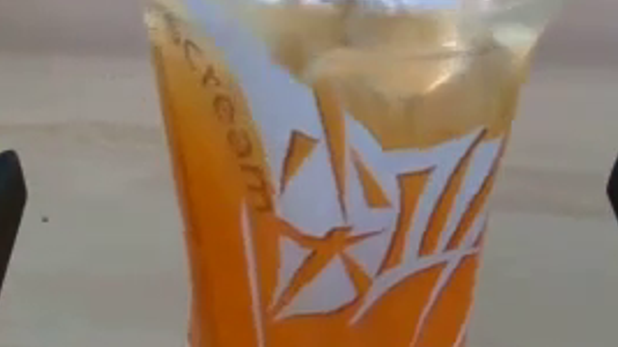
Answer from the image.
### Report the depth value at pixel (x=552, y=320). Report lengths in cm. No need to be exact. Say it as you would aloud.
twenty-six centimetres

### So how far away from us is pixel (x=10, y=1) in this picture? Report lengths in cm. No need to be exact. Say it as you would aloud.
forty-eight centimetres

### Based on this photo, what's the distance between pixel (x=98, y=267) and pixel (x=517, y=294)? Report lengths in cm. No need to be exact. Say it as you would aloud.
fifteen centimetres

### Determine whether pixel (x=89, y=304) is positioned farther from the camera than pixel (x=21, y=45). Write 1 for yes and 0 for no.
0

### Work out how far pixel (x=517, y=294) is from the camera's viewpoint. Report lengths in cm. No need to be exact. Say it as you would aloud.
twenty-seven centimetres

### camera to pixel (x=545, y=209) distance pls
Report lengths in cm. No need to be exact. Say it as you would aloud.
thirty-one centimetres

### How far off is pixel (x=98, y=267) from whoever took this picture? Report lengths in cm. No need to be exact. Say it as you would aloud.
twenty-seven centimetres

